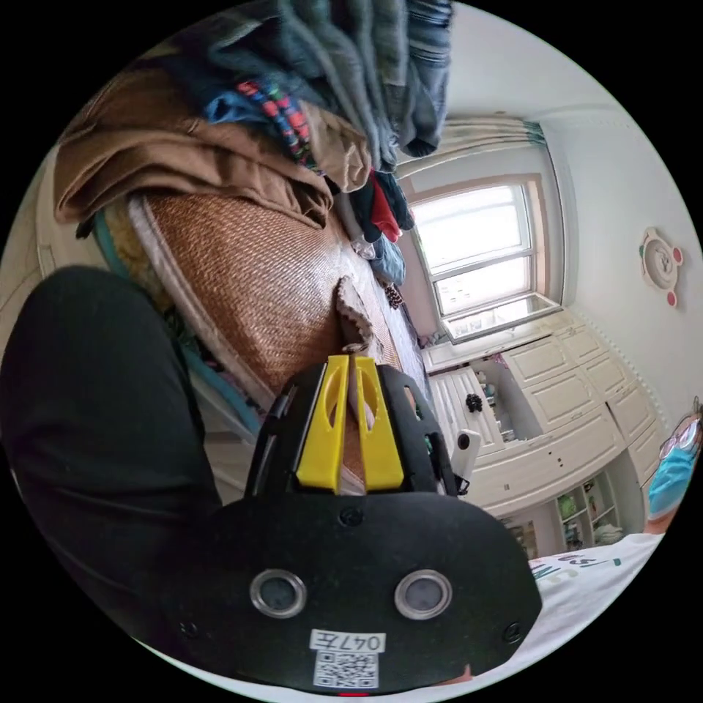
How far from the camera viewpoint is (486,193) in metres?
2.317

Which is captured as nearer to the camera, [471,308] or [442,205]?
[442,205]

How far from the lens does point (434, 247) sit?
323.2cm

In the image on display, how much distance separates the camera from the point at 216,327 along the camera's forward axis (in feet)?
0.677

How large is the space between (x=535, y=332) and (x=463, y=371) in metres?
1.571

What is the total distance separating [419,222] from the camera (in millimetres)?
2877

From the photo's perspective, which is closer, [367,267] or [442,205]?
[367,267]

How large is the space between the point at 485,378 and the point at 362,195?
3.331 m

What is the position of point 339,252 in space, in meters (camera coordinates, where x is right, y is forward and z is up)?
(-0.050, 0.643, 0.352)

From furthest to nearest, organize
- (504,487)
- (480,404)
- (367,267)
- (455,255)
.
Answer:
(455,255)
(480,404)
(504,487)
(367,267)

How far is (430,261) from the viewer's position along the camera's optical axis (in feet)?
11.288

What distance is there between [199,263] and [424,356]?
12.283 ft

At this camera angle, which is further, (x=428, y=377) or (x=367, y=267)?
(x=428, y=377)

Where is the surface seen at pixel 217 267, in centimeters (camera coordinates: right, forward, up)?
(-16.1, 19.7, 10.4)

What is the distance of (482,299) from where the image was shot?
376.6cm

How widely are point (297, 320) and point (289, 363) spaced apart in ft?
0.235

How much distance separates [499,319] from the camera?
133.31 inches

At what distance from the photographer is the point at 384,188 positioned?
72.4cm

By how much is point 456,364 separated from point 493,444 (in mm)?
1450

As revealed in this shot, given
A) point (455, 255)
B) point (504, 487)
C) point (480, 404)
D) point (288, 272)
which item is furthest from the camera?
point (455, 255)

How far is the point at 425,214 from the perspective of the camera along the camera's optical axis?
9.122 ft

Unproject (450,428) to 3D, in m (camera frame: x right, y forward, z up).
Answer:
(1.283, 2.478, -0.954)

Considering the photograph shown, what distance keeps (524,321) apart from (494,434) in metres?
2.264
